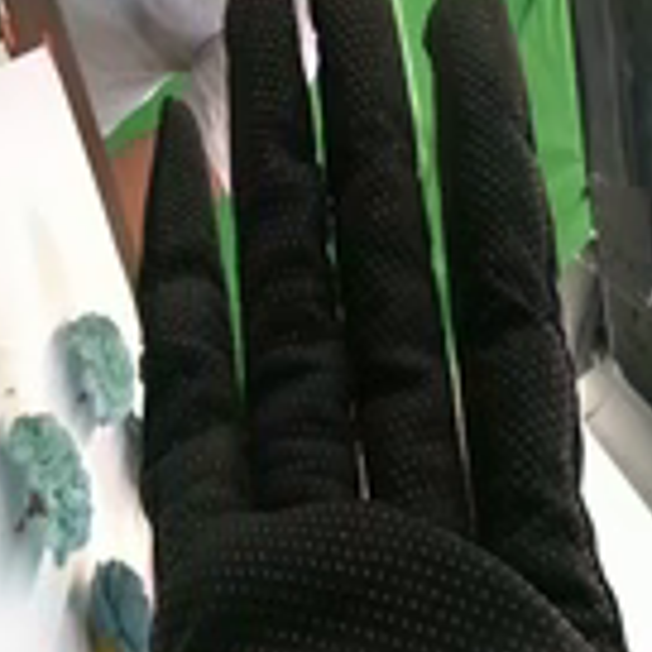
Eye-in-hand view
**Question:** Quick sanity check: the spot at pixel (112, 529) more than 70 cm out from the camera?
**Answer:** No.

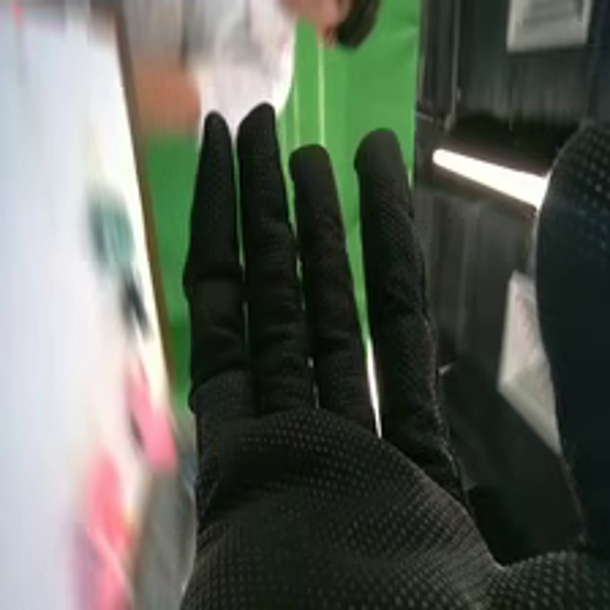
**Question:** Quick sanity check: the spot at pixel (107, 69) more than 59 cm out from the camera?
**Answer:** No.

